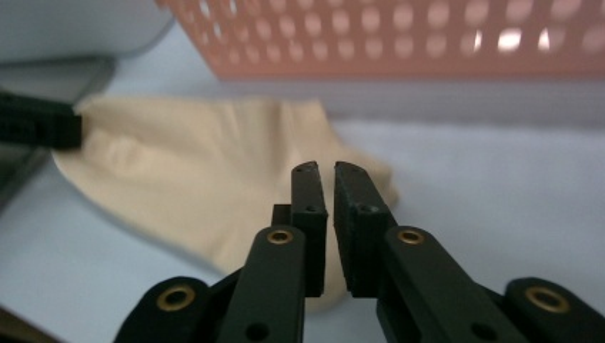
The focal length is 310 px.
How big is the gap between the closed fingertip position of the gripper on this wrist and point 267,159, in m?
0.039

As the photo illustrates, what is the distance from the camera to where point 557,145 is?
0.422 ft

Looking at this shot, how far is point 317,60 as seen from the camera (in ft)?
0.593

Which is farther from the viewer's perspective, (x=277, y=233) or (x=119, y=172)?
(x=119, y=172)

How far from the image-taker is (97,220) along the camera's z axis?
178 millimetres

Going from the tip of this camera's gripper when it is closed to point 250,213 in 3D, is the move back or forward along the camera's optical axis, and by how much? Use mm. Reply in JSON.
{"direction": "forward", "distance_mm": 20}

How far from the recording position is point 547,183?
121 millimetres

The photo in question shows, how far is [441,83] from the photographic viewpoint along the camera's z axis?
165 mm

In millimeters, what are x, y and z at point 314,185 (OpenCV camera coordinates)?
(4, 4, 89)

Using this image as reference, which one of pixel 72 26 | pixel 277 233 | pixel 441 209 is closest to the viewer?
pixel 277 233

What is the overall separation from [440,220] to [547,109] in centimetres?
7.4

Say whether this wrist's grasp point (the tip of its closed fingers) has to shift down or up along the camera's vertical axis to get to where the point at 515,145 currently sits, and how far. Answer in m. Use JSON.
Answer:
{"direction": "up", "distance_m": 0.020}

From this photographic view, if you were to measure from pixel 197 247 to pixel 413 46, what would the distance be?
14.0 centimetres

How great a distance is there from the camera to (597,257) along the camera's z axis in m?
0.103

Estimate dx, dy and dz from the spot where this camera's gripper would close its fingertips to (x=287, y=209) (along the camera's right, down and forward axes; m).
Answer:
(-0.013, 0.002, -0.025)

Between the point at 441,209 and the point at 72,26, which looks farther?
the point at 72,26

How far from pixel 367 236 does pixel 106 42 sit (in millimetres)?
309

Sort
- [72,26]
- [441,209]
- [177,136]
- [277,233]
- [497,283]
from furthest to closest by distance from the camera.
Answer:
[72,26] → [177,136] → [441,209] → [497,283] → [277,233]

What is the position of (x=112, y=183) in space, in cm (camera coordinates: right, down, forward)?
(-10.8, 0.7, 17.6)

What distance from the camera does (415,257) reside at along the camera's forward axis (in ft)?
0.209

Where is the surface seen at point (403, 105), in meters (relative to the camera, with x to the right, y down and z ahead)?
(0.054, -0.036, 0.164)

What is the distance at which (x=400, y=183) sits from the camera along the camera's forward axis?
13.9 cm

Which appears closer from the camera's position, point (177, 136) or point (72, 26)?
point (177, 136)

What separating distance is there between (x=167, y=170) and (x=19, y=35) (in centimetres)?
26.8

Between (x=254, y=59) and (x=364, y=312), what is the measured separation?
15.7 centimetres

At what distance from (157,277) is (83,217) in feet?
0.252

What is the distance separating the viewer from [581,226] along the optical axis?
0.110 metres
